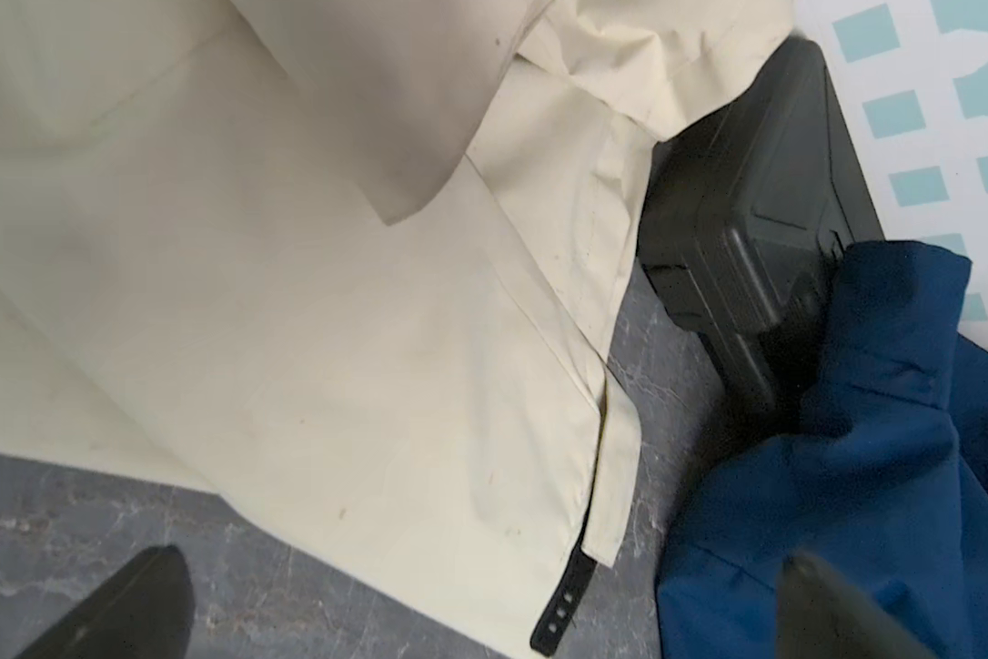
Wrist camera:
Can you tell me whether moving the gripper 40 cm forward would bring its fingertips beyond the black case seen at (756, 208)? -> Yep.
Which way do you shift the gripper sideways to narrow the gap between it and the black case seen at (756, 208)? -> right
